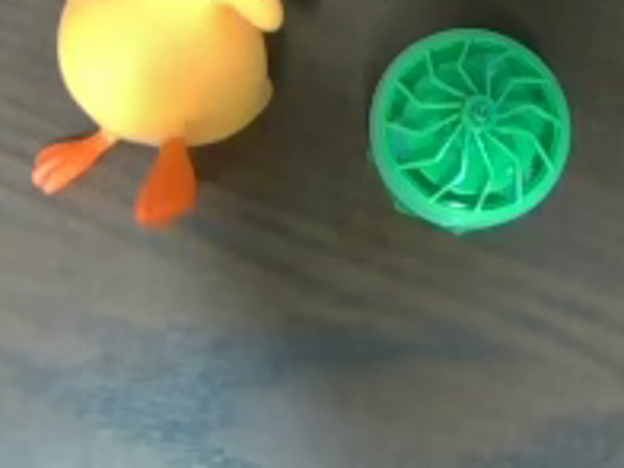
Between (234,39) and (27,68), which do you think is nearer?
(234,39)

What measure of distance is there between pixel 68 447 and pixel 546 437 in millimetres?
124

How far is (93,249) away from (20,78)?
51 mm

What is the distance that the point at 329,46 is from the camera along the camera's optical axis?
0.289m

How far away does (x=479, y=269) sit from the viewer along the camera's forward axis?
0.927 ft

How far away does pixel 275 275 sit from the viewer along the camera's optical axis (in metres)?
0.282

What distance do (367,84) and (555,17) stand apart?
0.192 ft

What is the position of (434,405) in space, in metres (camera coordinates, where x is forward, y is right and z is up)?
(0.279, 0.033, -0.045)

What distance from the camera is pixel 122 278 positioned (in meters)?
0.281

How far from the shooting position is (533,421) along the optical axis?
0.279 m

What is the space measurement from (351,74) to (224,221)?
0.054 m

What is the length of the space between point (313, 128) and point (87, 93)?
6.5cm

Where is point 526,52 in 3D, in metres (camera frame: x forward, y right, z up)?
(0.262, 0.056, 0.047)

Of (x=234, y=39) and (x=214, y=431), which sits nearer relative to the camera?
(x=234, y=39)

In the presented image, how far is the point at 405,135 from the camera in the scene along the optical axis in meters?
0.260

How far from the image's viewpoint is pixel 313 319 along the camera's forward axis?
0.281 meters

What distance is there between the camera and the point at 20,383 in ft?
0.910

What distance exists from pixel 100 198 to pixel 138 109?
0.043 meters

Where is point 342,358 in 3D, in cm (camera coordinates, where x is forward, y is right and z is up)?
(28.0, 0.9, -3.2)

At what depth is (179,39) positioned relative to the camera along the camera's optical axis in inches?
9.56
